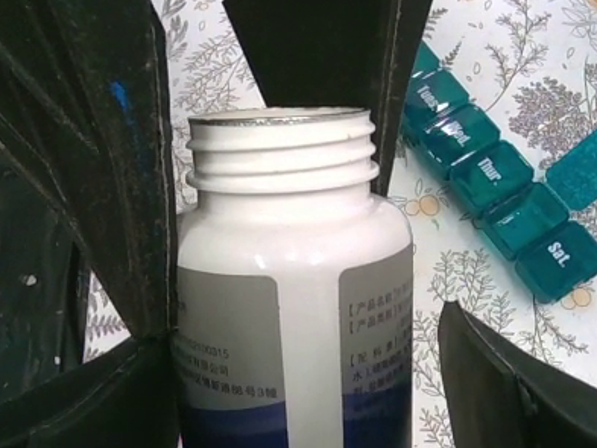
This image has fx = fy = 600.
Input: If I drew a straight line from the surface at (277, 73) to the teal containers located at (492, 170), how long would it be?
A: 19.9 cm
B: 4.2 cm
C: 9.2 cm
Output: A
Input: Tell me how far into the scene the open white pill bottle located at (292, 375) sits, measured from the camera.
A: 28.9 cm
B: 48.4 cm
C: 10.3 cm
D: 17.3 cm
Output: C
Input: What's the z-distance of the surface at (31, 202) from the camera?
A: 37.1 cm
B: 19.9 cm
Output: A
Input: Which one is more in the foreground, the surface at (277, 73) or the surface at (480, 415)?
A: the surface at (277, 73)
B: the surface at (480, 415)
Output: B
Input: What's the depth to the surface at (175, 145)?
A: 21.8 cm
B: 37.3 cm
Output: B
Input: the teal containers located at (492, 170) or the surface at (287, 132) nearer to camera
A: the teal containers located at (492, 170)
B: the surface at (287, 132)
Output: B
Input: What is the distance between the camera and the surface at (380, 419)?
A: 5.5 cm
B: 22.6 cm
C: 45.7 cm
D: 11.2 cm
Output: D
